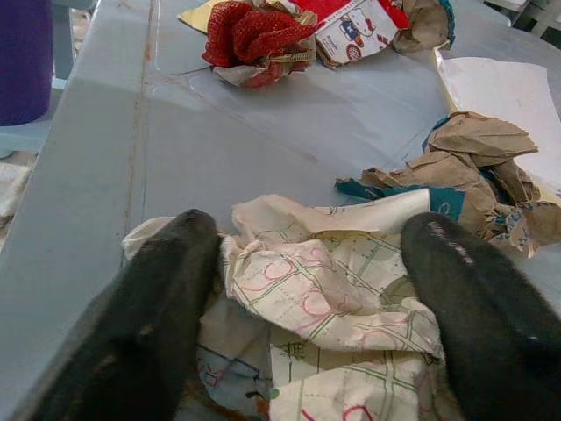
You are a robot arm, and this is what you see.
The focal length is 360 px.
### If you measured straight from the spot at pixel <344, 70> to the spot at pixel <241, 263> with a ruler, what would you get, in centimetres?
Roughly 17.9 centimetres.

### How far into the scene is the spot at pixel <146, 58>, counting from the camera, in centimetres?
Roughly 16.9 centimetres.

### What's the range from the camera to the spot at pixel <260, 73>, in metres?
Roughly 0.167 metres.

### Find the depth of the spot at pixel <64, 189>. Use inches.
Roughly 4.1 inches.

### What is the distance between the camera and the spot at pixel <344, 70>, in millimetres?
Roughly 227 millimetres.

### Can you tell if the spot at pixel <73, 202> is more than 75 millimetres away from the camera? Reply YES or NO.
YES.

